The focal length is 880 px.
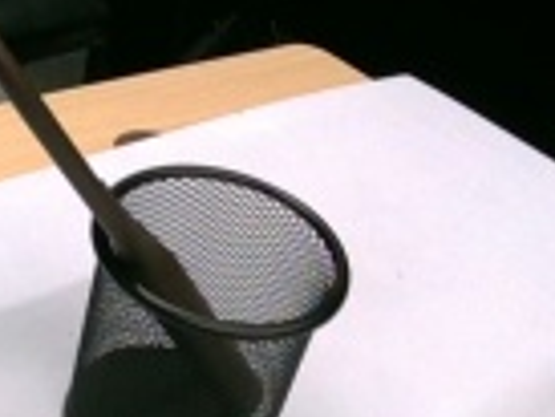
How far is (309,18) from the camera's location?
163.8 cm

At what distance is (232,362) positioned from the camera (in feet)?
0.917

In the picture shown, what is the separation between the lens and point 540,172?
2.088 feet

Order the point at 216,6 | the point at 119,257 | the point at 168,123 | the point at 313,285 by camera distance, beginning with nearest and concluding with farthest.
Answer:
1. the point at 119,257
2. the point at 313,285
3. the point at 168,123
4. the point at 216,6

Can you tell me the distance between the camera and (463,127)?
660mm

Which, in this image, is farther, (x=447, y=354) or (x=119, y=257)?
(x=447, y=354)

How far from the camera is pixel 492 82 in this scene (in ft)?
4.661

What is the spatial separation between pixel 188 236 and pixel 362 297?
0.152 metres

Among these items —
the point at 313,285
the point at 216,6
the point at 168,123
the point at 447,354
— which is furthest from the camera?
the point at 216,6

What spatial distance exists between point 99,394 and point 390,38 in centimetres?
130.0

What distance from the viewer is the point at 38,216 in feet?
1.445

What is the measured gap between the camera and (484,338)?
0.463m

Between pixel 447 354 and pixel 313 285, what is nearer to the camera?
pixel 313 285

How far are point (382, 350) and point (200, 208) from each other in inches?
5.68

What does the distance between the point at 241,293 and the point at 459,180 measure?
28.7 cm

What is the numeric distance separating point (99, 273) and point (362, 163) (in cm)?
30.7

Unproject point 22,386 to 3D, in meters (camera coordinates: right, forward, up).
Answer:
(-0.105, 0.349, -0.073)

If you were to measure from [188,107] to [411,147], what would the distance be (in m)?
0.155

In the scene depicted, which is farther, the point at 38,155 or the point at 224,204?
the point at 38,155

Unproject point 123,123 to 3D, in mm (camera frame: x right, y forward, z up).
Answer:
(-103, 577, 56)

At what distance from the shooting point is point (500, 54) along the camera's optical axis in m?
1.400

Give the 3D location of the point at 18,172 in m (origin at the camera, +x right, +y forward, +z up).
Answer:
(-0.152, 0.502, 0.021)

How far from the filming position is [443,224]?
0.543m
